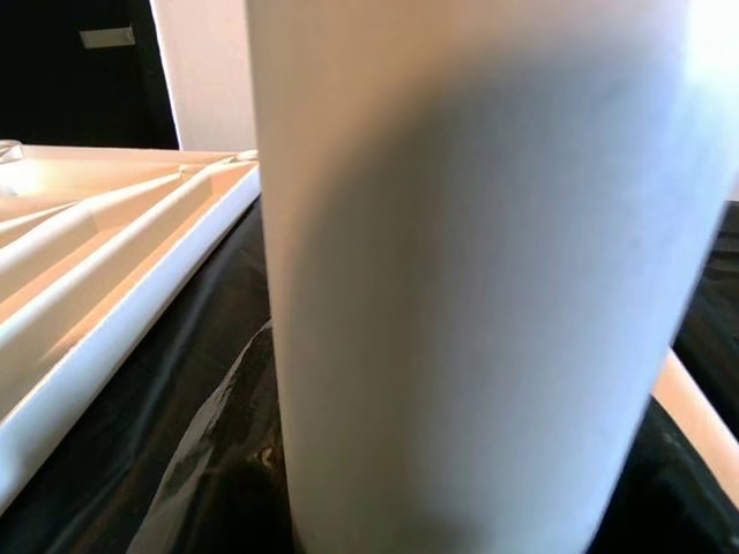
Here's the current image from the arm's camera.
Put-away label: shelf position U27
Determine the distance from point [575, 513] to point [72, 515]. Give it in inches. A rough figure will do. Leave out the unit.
8
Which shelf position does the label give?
Position U27
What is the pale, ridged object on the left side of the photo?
It looks like a moulded tray or panel with raised ridges.
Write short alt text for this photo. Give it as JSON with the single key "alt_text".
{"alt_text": "Close-up of a large, smooth, pale object filling the middle of the view, with a ridged pale surface to the left and shiny black material below."}
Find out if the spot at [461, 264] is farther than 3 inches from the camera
No
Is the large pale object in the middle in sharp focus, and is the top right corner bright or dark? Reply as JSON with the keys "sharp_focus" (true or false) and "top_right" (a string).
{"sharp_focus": false, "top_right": "bright"}
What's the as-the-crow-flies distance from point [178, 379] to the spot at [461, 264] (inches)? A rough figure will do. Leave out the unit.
11
